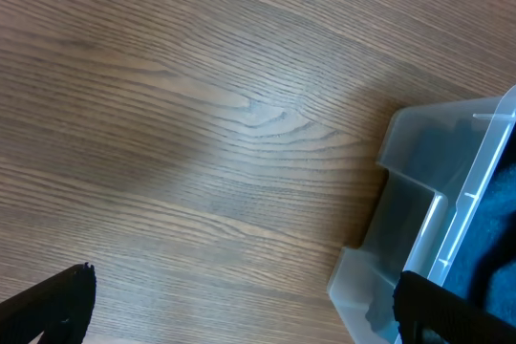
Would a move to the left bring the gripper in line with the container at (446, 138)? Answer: no
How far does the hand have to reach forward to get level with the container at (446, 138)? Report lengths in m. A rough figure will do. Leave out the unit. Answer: 0.17
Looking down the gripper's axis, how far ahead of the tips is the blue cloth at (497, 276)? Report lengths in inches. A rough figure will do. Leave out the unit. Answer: 4
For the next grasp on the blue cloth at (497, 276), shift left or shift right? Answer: right
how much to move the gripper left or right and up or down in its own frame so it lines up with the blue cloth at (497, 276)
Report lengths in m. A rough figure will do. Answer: right by 0.20, down by 0.10
